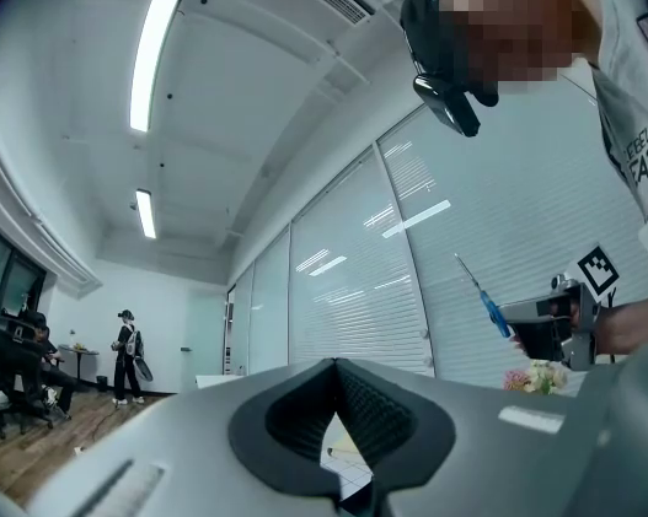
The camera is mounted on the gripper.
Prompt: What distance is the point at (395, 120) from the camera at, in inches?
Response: 39.6 inches

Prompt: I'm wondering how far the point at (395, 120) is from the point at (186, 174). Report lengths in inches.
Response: 113.7 inches

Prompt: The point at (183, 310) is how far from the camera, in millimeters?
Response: 3349 millimeters

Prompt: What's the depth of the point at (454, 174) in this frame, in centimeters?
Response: 66.9 centimeters

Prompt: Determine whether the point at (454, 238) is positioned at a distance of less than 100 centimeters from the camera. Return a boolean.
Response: True

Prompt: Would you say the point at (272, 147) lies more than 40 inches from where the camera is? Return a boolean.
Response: True

